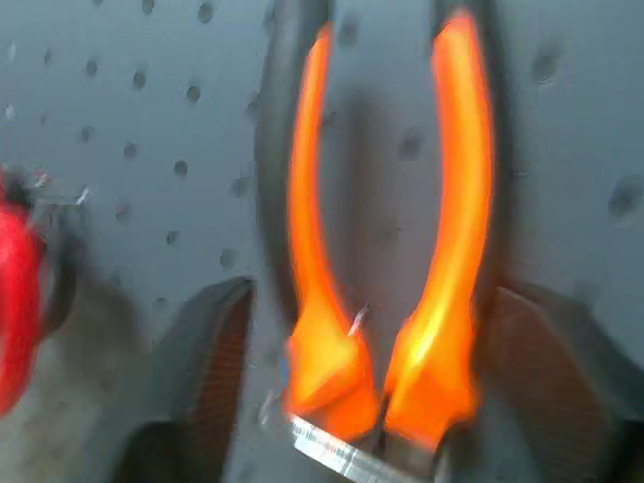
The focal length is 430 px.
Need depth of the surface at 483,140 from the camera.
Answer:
It's about 8.4 centimetres away.
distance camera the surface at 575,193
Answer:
It's about 9.5 centimetres away.
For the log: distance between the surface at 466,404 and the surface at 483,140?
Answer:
My estimate is 5.4 centimetres.
